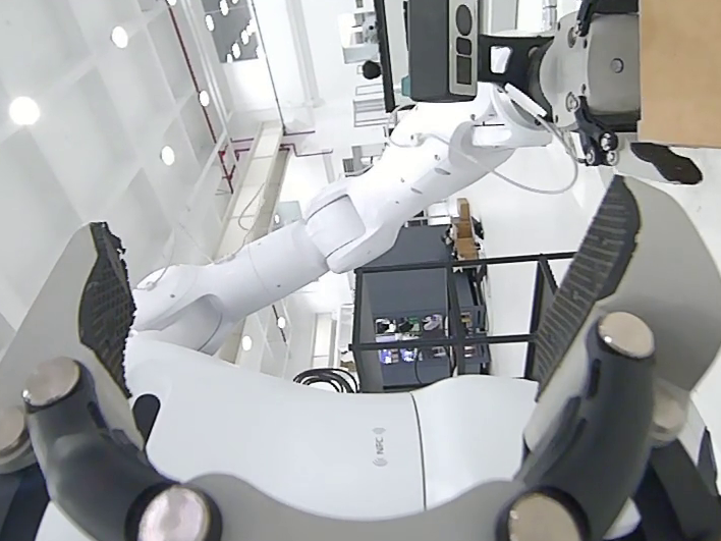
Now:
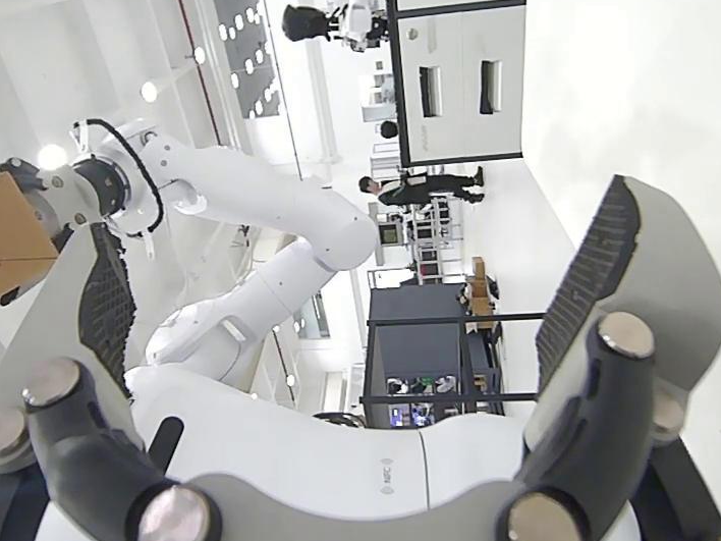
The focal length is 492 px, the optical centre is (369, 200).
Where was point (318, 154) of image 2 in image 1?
[299, 98]
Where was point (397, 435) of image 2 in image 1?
[390, 400]
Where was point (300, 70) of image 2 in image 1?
[277, 9]
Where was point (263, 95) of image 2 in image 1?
[240, 37]
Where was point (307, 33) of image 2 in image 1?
out of view
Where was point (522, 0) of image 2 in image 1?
out of view
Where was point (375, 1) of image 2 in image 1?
out of view
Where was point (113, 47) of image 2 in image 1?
out of view
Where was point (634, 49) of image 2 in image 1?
out of view
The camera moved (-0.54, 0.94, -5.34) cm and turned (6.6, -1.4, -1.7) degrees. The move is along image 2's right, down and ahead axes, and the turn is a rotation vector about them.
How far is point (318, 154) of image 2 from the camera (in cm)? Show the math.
Match in image 1: (299, 98)
Lens distortion: small
Without the rotation = (299, 98) rotated by (-6.6, 1.4, 1.7) degrees = (314, 154)
Disparity in x = 314 - 318 = -4 px, too small to triangulate
Depth ~ 733.9 cm
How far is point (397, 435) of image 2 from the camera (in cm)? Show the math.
Match in image 1: (390, 400)
Lens distortion: small
Without the rotation = (390, 400) rotated by (-6.6, 1.4, 1.7) degrees = (396, 471)
Disparity in y = 471 - 435 = 36 px
Pixels from centre = 471 - 200 = 271 px
Depth = (focal length * move down - pixels from centre * move ahead) / disparity = (492 * 0.94 - 271 * (-5.34)) / 36 = (462.48 - (-1447.14)) / 36 = 1909.62 / 36 = 53.0 cm
